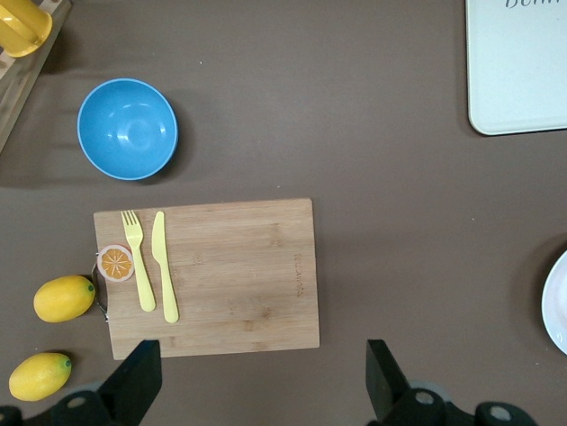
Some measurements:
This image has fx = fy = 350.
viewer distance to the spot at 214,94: 51.9 cm
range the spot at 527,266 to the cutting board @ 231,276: 47.1 cm
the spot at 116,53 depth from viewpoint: 51.3 cm
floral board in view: N
